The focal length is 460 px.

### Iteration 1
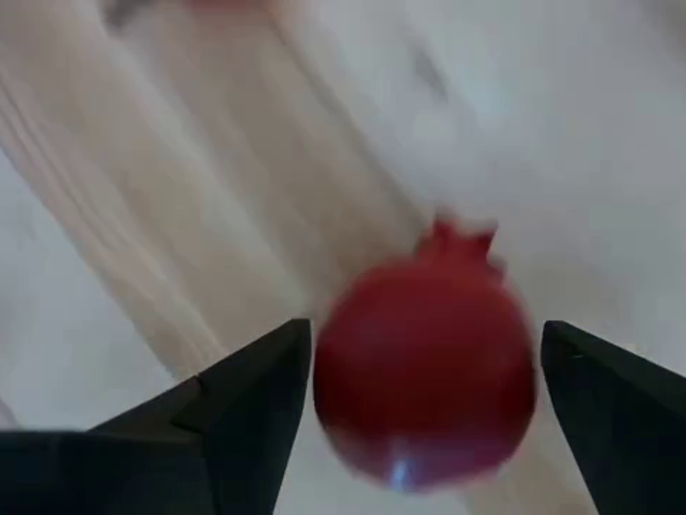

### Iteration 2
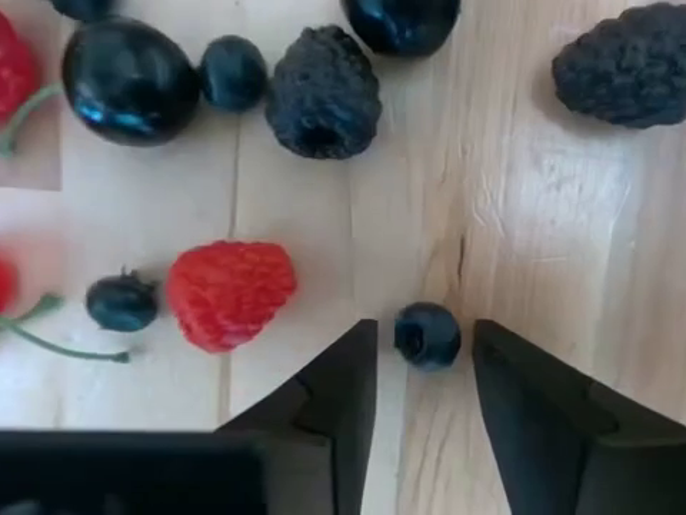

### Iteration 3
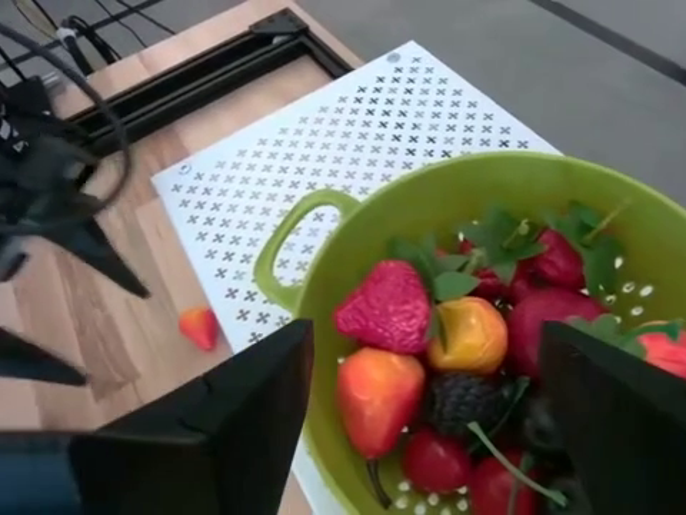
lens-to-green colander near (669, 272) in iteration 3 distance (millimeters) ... 159
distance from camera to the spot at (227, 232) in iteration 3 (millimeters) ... 284
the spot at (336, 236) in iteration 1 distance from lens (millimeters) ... 123
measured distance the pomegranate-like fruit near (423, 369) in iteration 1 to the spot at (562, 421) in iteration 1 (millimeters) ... 35
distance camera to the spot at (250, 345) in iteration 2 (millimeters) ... 114
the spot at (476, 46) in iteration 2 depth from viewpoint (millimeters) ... 97
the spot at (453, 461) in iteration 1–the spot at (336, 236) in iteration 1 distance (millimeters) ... 62
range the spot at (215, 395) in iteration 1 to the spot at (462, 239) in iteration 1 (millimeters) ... 72
